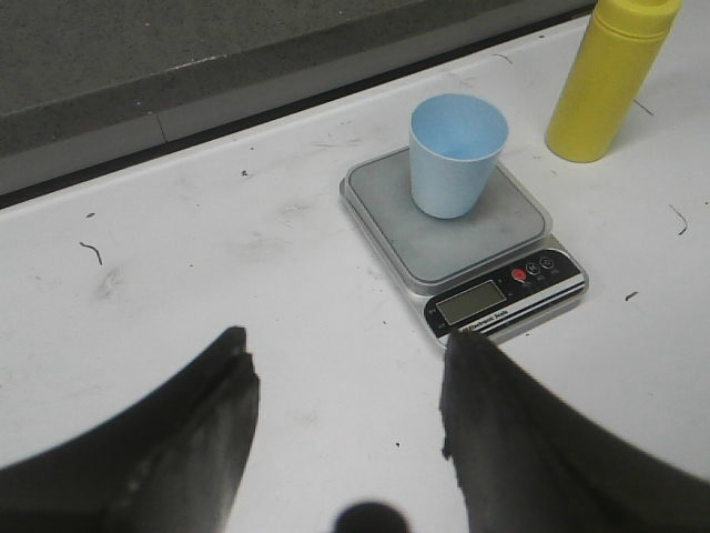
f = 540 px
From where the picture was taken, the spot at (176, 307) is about 45 cm away.
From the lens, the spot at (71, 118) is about 48 cm away.
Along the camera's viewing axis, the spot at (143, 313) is 45 cm out.
